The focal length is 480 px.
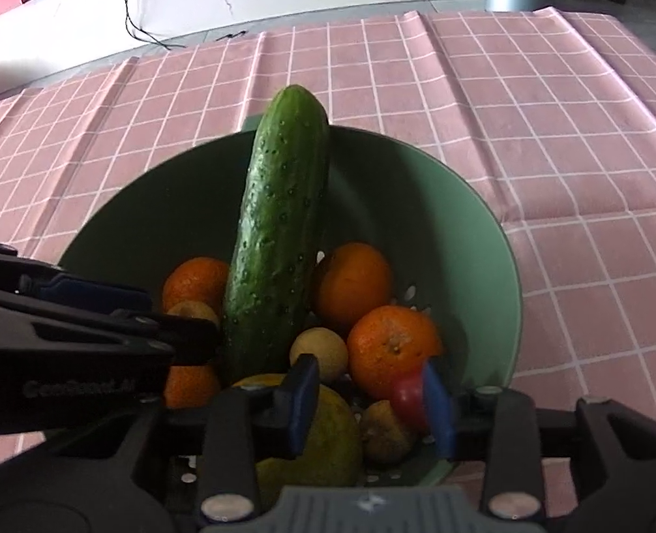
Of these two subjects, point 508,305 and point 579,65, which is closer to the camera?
point 508,305

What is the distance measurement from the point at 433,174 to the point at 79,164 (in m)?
0.331

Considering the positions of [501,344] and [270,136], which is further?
[270,136]

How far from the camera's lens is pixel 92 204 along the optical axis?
1.153 ft

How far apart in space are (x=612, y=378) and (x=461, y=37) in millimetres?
376

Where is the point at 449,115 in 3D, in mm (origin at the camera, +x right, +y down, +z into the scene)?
(93, -117, 357)

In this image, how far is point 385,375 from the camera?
0.644ft

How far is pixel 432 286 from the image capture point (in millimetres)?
230

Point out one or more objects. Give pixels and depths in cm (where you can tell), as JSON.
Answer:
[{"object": "red fruit", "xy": [409, 398], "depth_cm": 18.0}, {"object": "bowl", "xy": [171, 216], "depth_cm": 24.0}, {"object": "yellow fruit", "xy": [315, 438]}]

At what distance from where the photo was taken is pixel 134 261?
9.10 inches

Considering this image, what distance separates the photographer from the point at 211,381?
203 millimetres

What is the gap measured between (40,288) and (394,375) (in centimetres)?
14.2

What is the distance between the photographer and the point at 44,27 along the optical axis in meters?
1.436

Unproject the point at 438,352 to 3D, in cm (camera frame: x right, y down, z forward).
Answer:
(4.6, 3.6, 20.0)

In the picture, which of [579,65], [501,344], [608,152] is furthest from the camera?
[579,65]

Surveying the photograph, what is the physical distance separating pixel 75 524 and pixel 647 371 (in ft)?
0.813

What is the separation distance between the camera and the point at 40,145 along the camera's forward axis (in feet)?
1.421

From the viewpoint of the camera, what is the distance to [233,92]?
425mm
